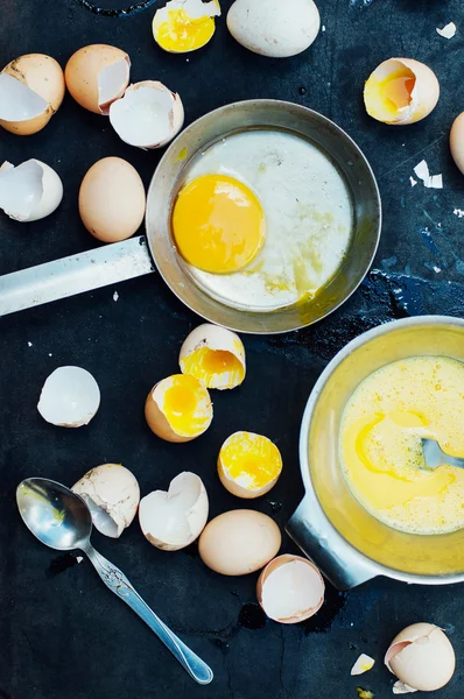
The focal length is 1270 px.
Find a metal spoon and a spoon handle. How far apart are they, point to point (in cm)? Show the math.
Metal spoon: at (72, 534), depth ≈ 85.0 cm
Spoon handle: at (149, 616), depth ≈ 84.6 cm
Offset across the image ≈ 7.5 cm
Depth offset = 85.0 − 84.6 = 0.4 cm
Straight-line distance = √(offset across the image² + depth offset²) = √(7.5² + 0.4²) = 7.5 cm
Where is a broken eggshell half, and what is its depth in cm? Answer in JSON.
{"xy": [175, 513], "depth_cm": 84.3}
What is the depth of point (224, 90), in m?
0.88
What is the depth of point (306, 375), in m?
0.86
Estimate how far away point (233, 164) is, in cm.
87.3
